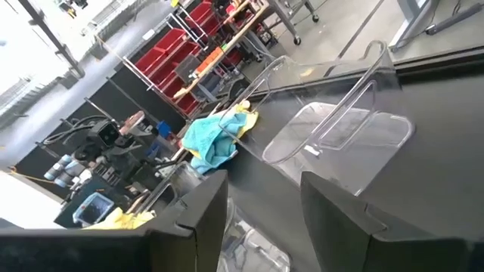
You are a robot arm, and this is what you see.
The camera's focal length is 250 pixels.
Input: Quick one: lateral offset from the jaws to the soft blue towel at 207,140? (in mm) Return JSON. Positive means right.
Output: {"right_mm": -88}
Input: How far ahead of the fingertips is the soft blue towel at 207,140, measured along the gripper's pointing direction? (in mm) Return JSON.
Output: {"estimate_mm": 403}
